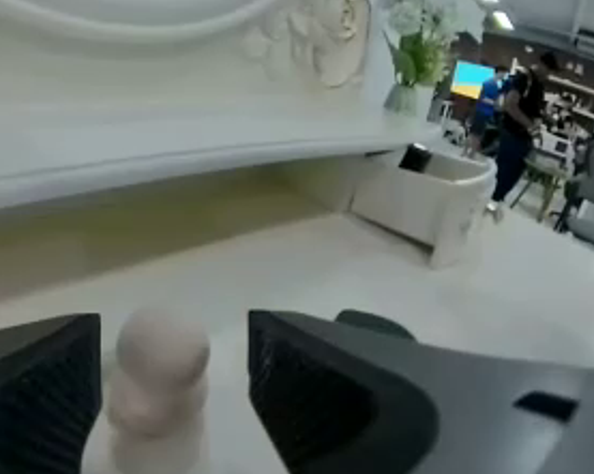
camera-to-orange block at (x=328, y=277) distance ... No orange block in this image.
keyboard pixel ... Not in view.
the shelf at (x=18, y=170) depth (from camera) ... 3.4 in.
